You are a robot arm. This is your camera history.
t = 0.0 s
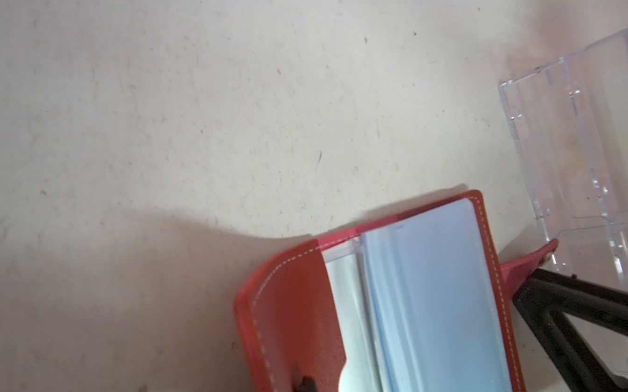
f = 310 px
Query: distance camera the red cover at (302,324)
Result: It's about 9.4 centimetres away.
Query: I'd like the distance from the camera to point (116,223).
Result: 7.5 centimetres, roughly.
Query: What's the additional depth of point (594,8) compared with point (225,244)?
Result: Estimated 24.0 centimetres.
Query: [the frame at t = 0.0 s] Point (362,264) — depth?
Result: Its depth is about 11.6 centimetres.
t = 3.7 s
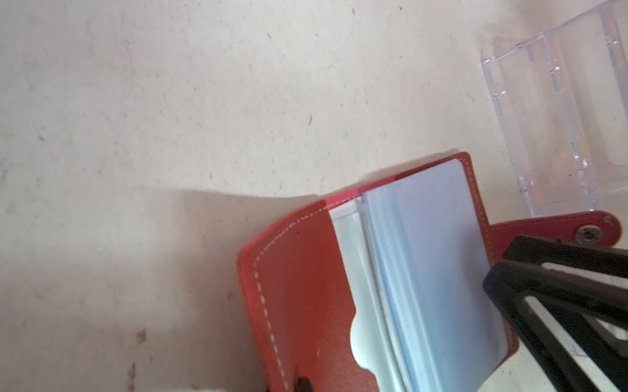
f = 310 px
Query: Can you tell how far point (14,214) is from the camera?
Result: I'd say 6.4 centimetres.
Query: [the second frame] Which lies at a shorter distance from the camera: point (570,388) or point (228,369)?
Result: Should be point (228,369).
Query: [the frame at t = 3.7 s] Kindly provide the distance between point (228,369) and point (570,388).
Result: Looks like 13.0 centimetres.
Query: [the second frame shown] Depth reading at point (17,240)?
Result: Estimated at 6.4 centimetres.
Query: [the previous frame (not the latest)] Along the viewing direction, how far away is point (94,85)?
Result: That's 7.7 centimetres.
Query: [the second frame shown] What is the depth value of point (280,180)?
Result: Maybe 10.6 centimetres.
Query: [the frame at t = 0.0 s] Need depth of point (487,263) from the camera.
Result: The depth is 15.7 centimetres.
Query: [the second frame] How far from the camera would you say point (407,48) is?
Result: 16.1 centimetres or so.
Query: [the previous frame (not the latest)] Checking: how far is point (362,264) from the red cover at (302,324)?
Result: Estimated: 3.3 centimetres.
